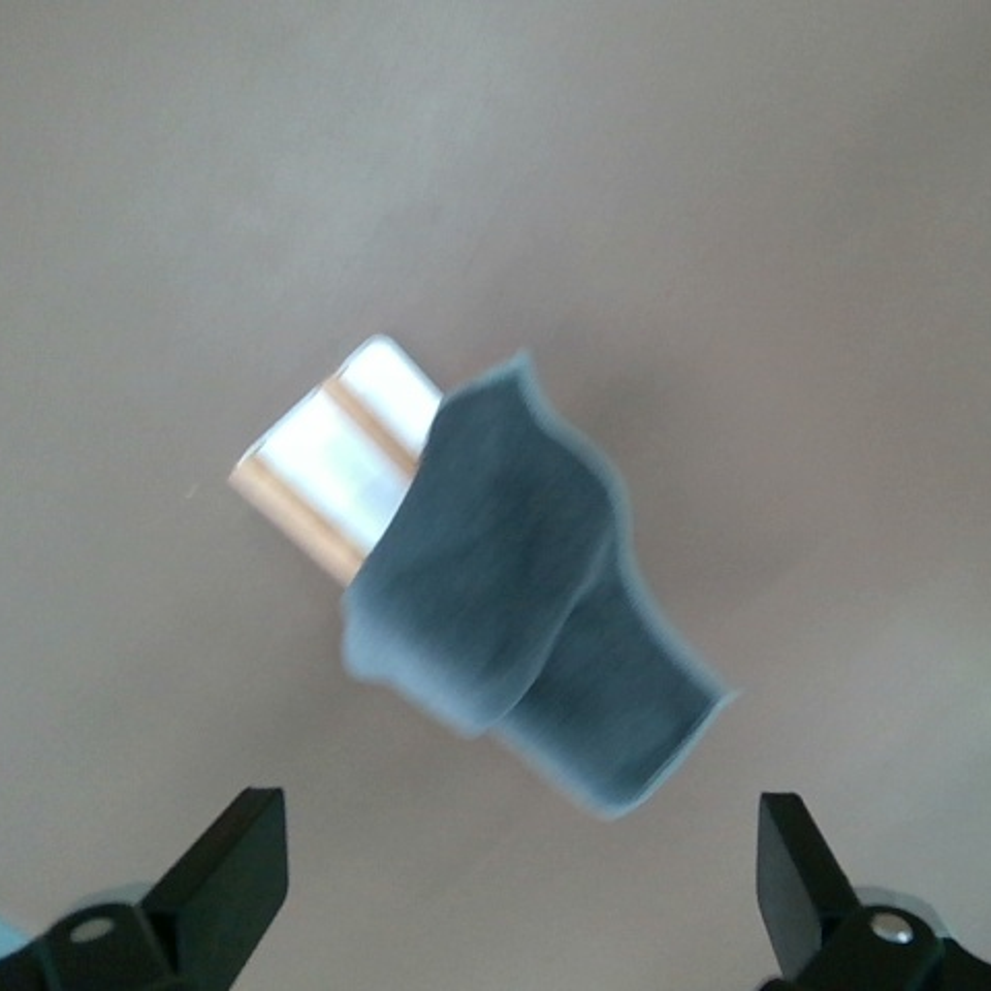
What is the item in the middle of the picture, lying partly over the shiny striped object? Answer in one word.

cloth

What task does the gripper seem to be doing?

Possibly reaching to pick up the cloth.

Is the pointing axis of your fingers within 0.3 in of the towel at x=513, y=601? Write 1 for yes and 0 for no.

0

From where the fingers are now, what move reaches the point at x=333, y=465? Give all three directions. (Unit: inches)

4.9 to the left; 2.3 up; 11.1 forward

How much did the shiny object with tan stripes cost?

Can't tell from the photo.

